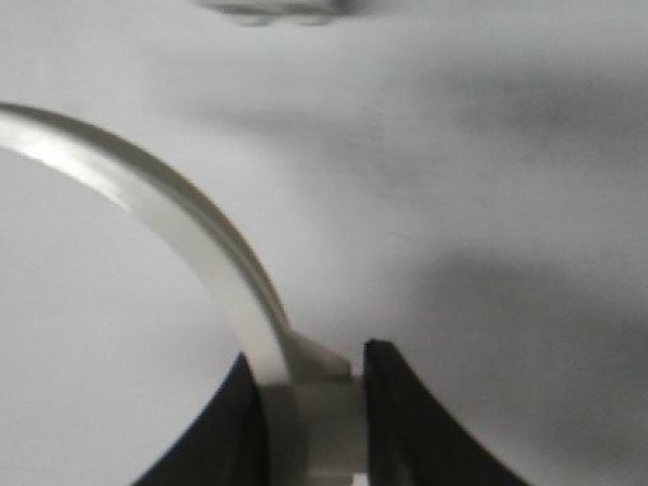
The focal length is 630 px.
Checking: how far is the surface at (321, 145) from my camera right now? ~7.3 in
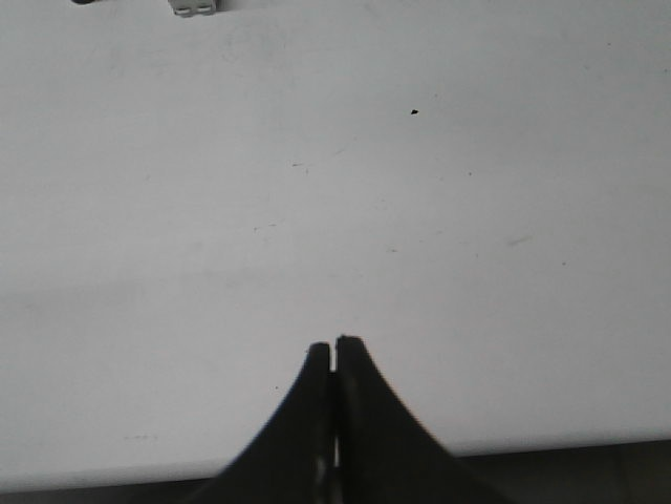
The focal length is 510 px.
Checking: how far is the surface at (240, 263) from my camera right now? ~13.8 in
